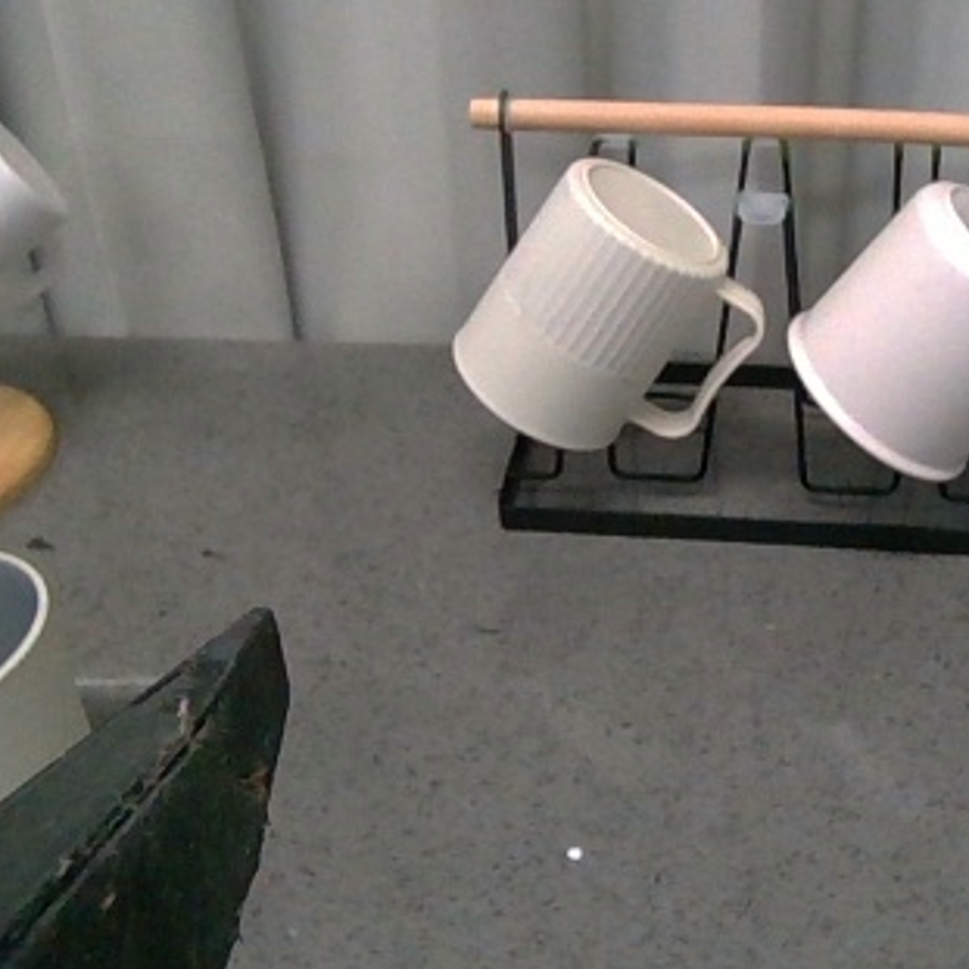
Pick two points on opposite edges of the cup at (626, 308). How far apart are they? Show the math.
True size ≈ 11.8 cm
Edge pixels: (538, 437), (694, 211)
Apparent size = √((694 − 538)² + (437 − 211)²) = 275 px
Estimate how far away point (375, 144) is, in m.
0.661
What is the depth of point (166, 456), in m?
0.619
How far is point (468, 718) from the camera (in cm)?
46.7
